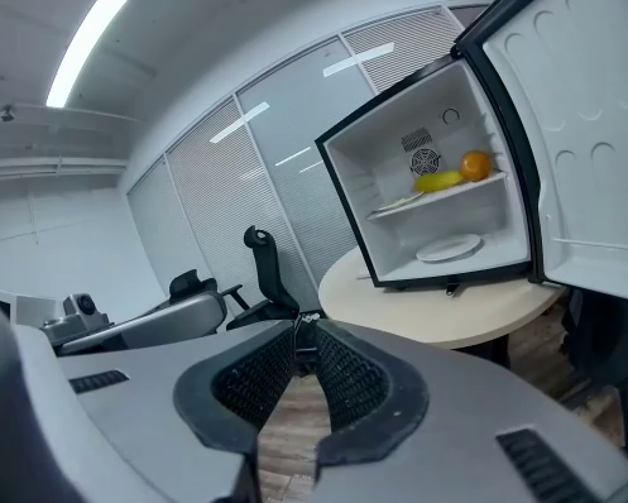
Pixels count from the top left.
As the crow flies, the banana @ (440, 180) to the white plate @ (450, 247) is 0.2 metres.
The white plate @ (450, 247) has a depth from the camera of 0.5 metres.
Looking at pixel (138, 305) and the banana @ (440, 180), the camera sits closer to the banana @ (440, 180).
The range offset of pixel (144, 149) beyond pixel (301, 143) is 0.4 metres.
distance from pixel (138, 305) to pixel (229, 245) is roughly 1.7 metres
